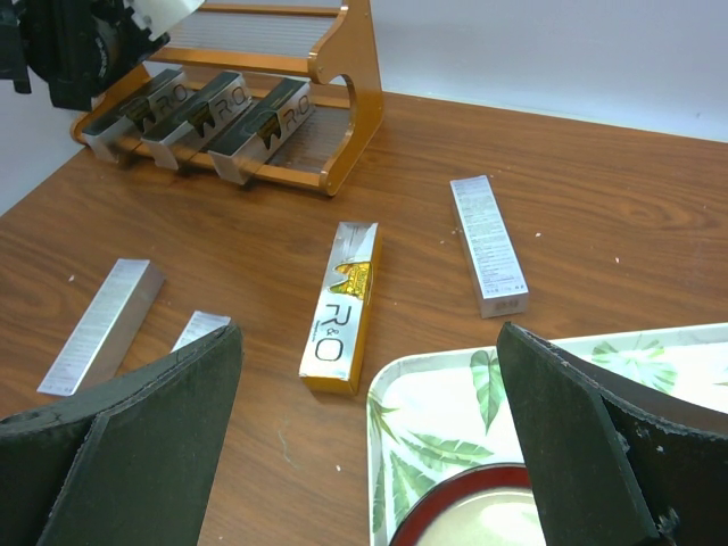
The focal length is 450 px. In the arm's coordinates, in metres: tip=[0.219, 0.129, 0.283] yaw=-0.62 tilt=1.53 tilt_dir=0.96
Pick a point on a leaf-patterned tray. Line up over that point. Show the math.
Leaf-patterned tray: at (438, 414)
Where the gripper would land: (420, 496)
Error right in the image ≈ 0.019 m
Error up in the image ≈ 0.072 m
Image right, in the arm's axes = (cos(yaw), sin(yaw)) = (cos(-0.62), sin(-0.62)) = (0.814, -0.581)
Image up, in the arm's axes = (-sin(yaw), cos(yaw)) = (0.581, 0.814)
Move = error right · image right + error up · image up = 0.019 · (0.814, -0.581) + 0.072 · (0.581, 0.814) = (0.057, 0.048) m
Goal = tip + move = (0.219, 0.129) + (0.057, 0.048) = (0.276, 0.177) m
Length of the move = √(0.057² + 0.048²) = 0.075 m
Lined up before the move (within 0.02 m)? 0.075 ≥ 0.02, so no
